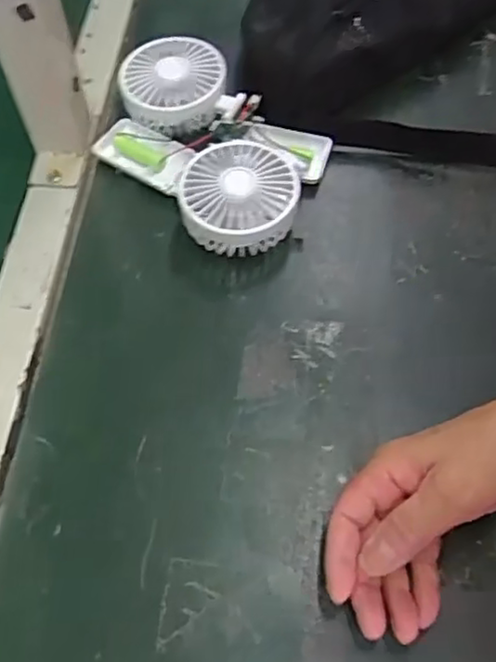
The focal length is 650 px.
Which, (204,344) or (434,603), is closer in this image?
(434,603)

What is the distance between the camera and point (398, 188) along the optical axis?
0.524 metres

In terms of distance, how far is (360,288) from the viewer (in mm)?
479

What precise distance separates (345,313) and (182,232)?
139mm

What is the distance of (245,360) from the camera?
451 millimetres

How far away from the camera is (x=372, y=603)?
0.360m

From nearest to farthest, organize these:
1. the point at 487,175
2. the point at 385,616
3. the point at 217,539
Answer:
the point at 385,616 → the point at 217,539 → the point at 487,175

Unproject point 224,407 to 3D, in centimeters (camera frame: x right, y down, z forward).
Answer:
(-1.6, 5.0, 43.8)

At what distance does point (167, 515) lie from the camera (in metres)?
0.407

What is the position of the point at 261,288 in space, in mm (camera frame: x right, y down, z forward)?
(9, -32, 476)

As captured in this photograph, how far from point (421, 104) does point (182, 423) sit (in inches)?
13.51

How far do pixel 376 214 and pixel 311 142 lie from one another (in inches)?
3.20

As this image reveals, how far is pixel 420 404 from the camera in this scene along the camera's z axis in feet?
1.426

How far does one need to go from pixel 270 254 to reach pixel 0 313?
7.95 inches

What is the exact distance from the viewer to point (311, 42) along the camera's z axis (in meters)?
0.517

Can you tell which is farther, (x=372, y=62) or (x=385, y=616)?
(x=372, y=62)

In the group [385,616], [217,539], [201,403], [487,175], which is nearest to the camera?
[385,616]

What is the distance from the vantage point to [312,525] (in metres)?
0.401

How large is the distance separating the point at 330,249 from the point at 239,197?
83mm

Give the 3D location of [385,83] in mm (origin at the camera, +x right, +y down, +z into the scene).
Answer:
(117, -213, 548)

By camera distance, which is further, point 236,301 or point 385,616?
point 236,301

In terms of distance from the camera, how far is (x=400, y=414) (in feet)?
1.421

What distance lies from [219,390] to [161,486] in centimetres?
7.3
